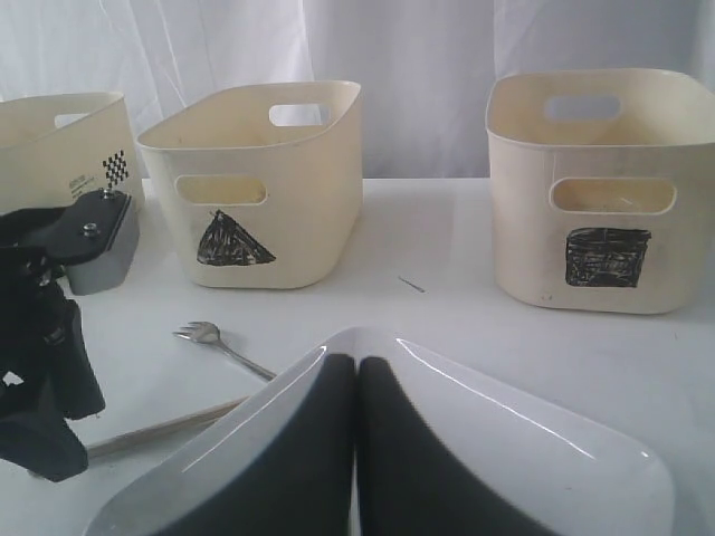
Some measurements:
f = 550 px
Input: left/right + up/down from the gripper axis to the chopstick located at column 169, row 430
A rough figure will do.
Output: 129 mm left and 187 mm down should do it.
Input: Tell me the sideways offset of the plate located at column 524, row 436 relative to the end effector. A rough figure will do.
Output: 107 mm right or so.
Input: Need to know: does aligning with the metal fork located at column 218, row 341 require a leftward move of the jaws? Return a boolean.
Output: true
